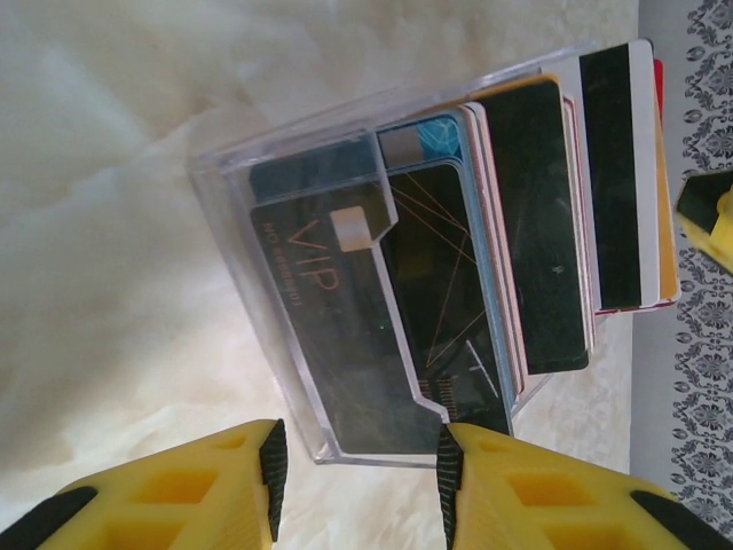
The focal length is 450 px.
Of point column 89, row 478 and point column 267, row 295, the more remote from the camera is point column 267, row 295.
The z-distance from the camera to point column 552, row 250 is 12.9 cm.
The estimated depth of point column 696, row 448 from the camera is 51.1 cm.
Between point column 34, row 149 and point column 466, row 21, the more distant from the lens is point column 466, row 21.
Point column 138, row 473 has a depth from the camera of 6.8 cm.
